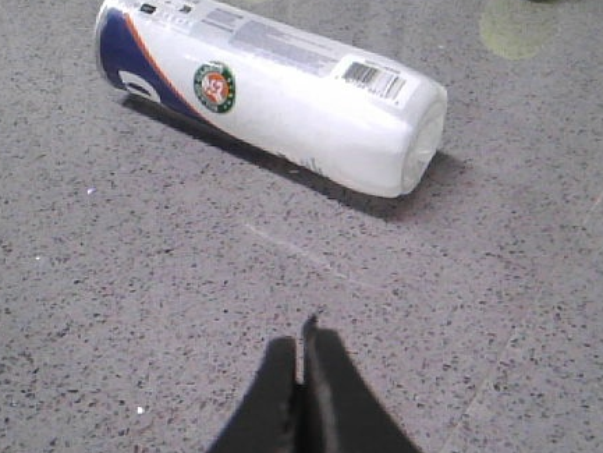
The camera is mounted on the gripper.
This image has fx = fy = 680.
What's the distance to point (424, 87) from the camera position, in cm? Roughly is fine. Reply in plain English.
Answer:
The estimated depth of point (424, 87) from the camera is 35 cm.
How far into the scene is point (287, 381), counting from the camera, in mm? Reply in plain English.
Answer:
Point (287, 381) is at a depth of 96 mm.
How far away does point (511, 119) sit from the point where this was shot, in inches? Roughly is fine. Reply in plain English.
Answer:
Measured from the camera, point (511, 119) is 18 in away.
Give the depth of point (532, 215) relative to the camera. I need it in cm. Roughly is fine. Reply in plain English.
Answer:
Relative to the camera, point (532, 215) sits at a depth of 39 cm.
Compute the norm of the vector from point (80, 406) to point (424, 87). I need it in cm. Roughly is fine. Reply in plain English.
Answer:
The Euclidean distance from point (80, 406) to point (424, 87) measures 22 cm.
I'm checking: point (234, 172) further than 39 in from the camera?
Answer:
no
